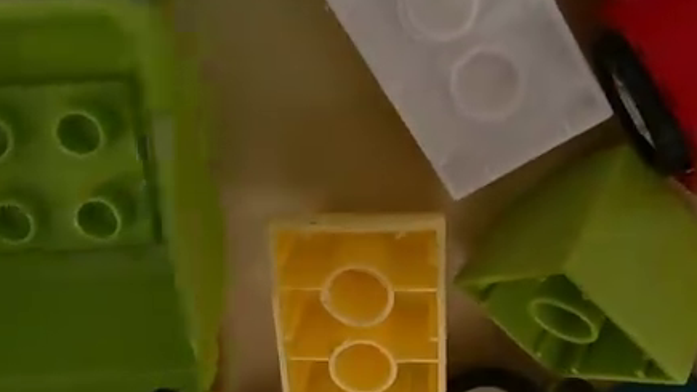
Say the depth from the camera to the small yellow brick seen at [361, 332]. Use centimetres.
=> 12.3
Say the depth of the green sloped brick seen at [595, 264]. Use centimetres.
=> 10.6
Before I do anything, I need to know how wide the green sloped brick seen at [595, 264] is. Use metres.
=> 0.043
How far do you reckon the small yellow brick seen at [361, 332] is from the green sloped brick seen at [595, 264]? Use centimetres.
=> 4.6
